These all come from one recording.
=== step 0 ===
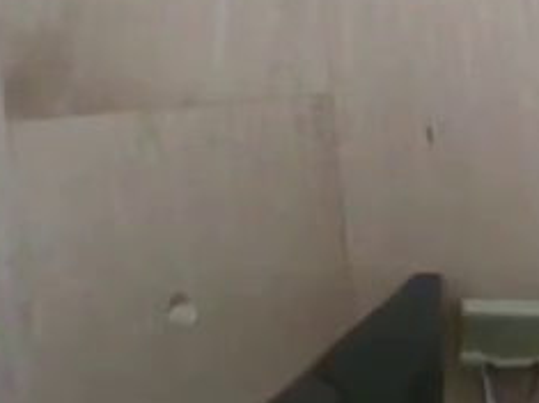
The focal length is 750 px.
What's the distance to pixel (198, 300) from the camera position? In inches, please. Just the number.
3.8
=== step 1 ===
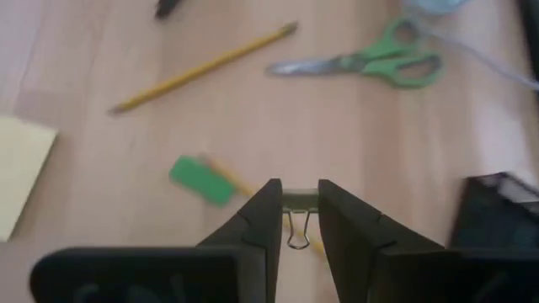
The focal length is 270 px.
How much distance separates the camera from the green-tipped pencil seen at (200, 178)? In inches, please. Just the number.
8.3
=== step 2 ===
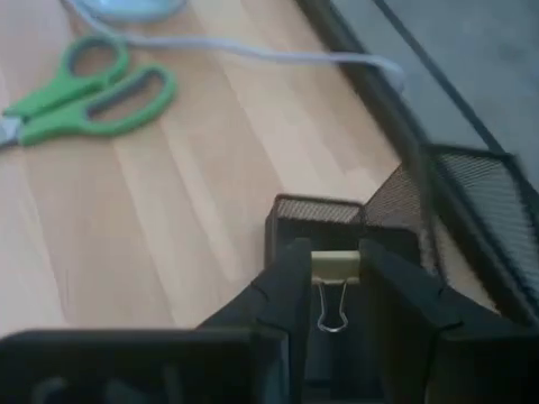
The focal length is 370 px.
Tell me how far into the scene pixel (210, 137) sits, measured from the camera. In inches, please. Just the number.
9.9
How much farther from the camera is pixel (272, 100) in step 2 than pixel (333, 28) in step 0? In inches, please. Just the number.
7.3
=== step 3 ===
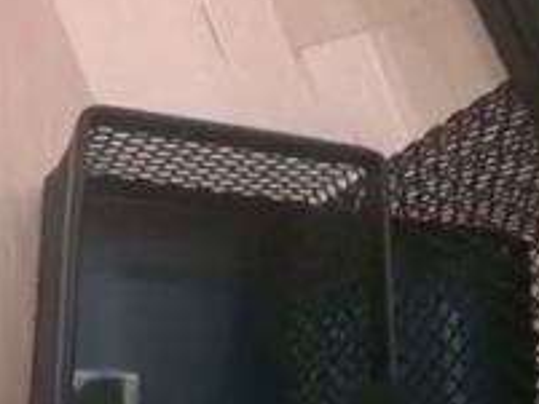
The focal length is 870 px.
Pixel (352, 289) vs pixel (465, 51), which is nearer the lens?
pixel (352, 289)
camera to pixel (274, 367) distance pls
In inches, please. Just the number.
6.5
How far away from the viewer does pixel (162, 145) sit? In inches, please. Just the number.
5.7
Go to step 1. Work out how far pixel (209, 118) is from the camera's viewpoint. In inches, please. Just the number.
9.0
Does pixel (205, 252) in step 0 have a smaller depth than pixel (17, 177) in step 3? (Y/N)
Y
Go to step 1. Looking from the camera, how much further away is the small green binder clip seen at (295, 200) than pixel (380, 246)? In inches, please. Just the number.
1.8
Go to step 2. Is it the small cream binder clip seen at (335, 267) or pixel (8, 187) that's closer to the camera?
small cream binder clip seen at (335, 267)
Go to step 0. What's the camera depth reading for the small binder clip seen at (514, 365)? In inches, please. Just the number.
3.5
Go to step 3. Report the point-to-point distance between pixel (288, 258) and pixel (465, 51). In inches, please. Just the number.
2.9
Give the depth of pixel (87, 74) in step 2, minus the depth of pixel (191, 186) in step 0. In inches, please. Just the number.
6.2
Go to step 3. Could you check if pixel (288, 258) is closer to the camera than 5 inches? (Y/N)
N
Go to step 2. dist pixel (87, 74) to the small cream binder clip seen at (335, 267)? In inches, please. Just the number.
9.1
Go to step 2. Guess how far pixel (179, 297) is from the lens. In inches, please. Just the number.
7.9
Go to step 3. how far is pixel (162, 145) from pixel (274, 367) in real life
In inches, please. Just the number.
2.0
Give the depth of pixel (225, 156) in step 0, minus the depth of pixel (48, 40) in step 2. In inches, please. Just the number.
-6.6
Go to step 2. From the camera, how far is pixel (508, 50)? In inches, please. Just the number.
70.9
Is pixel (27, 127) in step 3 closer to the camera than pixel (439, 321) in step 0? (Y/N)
N
